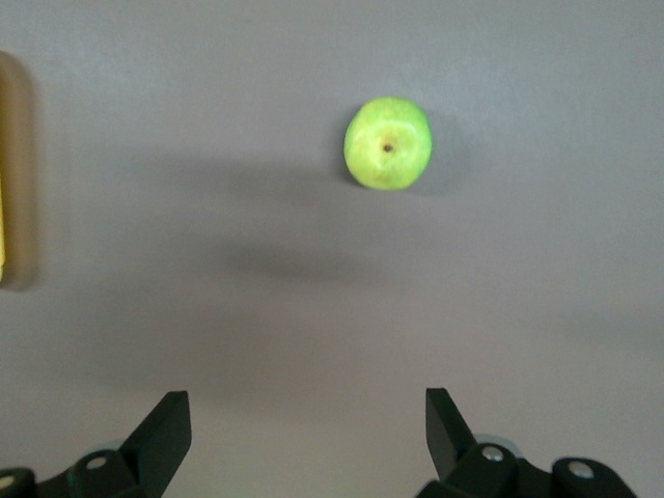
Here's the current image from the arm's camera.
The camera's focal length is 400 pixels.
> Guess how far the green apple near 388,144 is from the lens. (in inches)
13.0 inches from the camera.
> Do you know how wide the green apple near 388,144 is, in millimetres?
It's about 72 millimetres across.
